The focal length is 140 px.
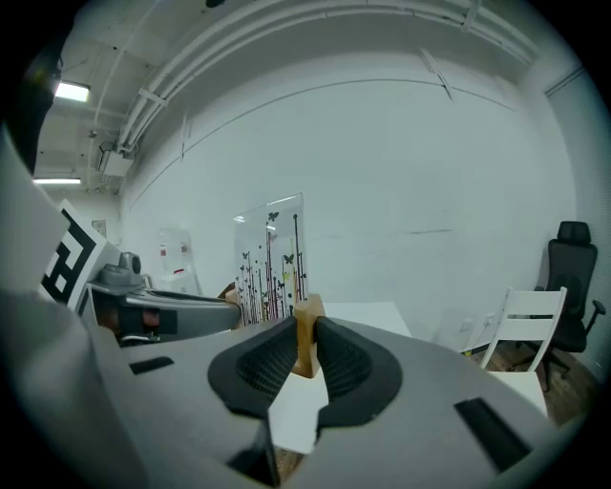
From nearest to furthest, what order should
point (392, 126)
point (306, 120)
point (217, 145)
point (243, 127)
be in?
point (392, 126), point (306, 120), point (243, 127), point (217, 145)

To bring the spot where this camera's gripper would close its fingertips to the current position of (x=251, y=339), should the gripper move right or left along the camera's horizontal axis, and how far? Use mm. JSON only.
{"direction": "left", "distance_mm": 24}

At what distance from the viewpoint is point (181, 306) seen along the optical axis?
0.09 m

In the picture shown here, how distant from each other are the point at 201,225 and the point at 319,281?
1.14 meters

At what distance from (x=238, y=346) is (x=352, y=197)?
2.778ft

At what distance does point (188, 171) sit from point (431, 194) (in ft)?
6.71

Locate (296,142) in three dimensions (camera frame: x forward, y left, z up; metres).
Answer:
(0.824, 0.069, 0.660)

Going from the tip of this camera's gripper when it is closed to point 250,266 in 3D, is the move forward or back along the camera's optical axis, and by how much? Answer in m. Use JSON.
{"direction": "forward", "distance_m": 0.027}

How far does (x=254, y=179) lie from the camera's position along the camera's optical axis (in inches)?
36.94

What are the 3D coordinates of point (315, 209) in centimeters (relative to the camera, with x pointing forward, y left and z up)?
(85.2, -5.2, 20.9)

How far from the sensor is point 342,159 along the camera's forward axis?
2.522 feet

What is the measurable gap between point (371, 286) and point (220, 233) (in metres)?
1.19

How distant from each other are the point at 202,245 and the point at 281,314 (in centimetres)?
141.9

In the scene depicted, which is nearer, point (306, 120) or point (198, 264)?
point (306, 120)

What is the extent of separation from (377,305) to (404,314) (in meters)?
0.35

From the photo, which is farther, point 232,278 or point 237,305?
point 232,278

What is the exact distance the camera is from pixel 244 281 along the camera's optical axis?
0.14 m

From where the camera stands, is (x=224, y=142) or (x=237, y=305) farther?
(x=224, y=142)

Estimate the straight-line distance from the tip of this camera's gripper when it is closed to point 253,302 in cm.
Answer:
4.9

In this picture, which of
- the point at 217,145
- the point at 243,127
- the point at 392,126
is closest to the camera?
the point at 392,126

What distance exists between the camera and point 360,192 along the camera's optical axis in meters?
0.77

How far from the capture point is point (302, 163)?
835 mm

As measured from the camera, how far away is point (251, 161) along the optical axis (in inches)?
36.52

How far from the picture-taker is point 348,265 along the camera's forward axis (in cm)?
83.8

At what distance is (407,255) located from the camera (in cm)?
73.6

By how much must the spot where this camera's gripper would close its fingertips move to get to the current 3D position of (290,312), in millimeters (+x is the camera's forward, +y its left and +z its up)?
(5, 6, -3)

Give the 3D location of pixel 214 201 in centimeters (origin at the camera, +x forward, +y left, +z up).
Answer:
(106.9, 78.0, 35.7)
